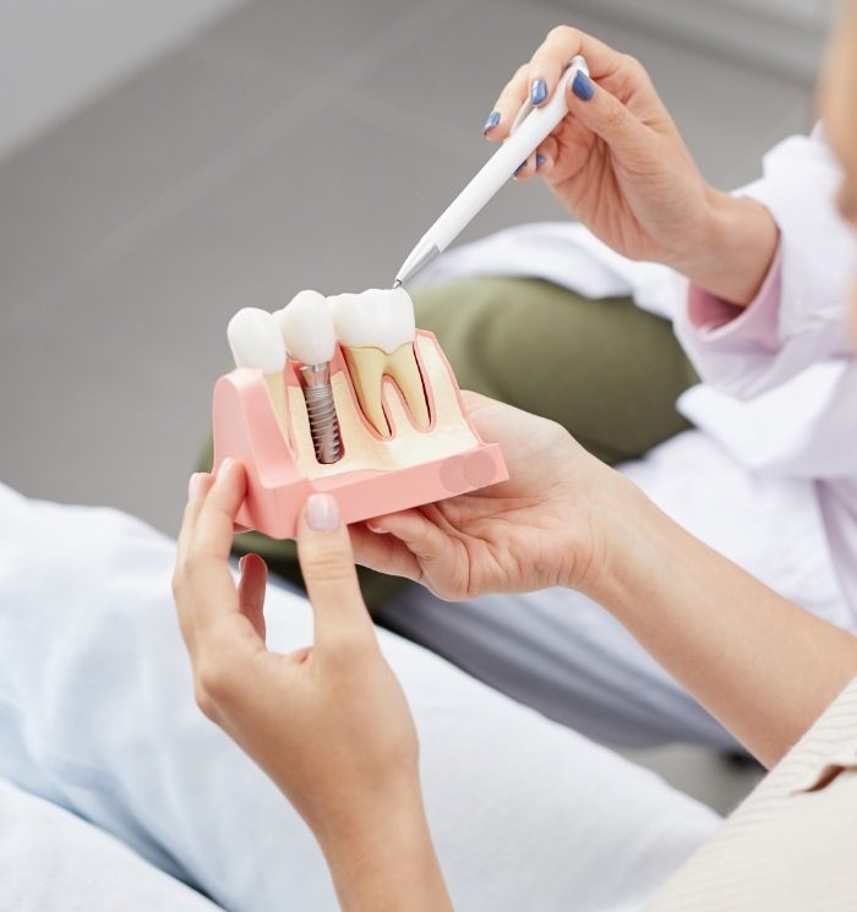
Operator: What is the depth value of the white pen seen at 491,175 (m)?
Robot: Its depth is about 0.798 m.
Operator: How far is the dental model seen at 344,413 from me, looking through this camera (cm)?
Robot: The dental model seen at 344,413 sits about 76.6 cm away.
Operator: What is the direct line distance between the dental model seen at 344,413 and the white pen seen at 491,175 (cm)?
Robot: ~11.2 cm
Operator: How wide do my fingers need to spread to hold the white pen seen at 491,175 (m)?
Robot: Probably around 0.010 m.
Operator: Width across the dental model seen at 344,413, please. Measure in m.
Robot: Somewhere near 0.104 m.
